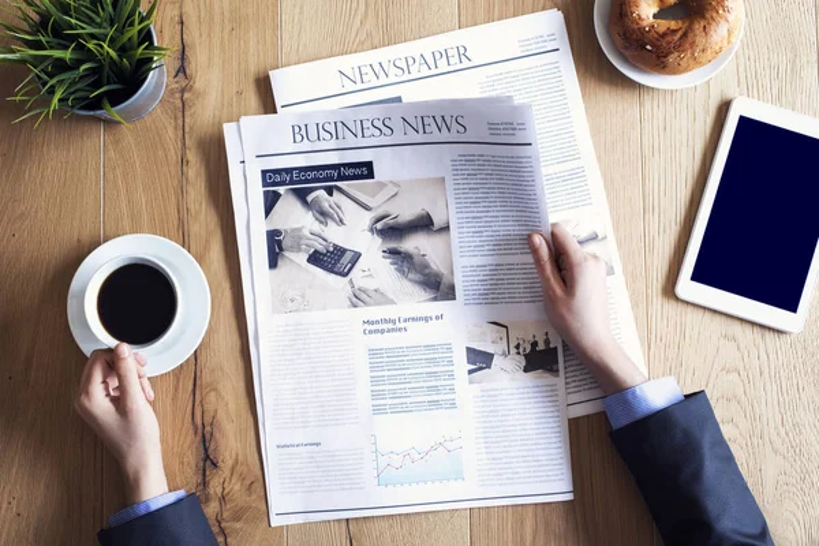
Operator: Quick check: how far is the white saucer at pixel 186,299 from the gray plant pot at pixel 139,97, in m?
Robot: That's roughly 0.198 metres.
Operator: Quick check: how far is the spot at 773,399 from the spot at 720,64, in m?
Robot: That's roughly 0.337 metres.
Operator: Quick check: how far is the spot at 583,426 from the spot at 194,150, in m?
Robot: That's roughly 0.475 metres.
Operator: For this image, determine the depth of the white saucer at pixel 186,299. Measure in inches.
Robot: 38.4 inches, roughly.
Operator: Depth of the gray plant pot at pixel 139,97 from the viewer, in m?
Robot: About 0.971 metres.
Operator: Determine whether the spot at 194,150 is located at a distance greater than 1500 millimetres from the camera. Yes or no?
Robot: no
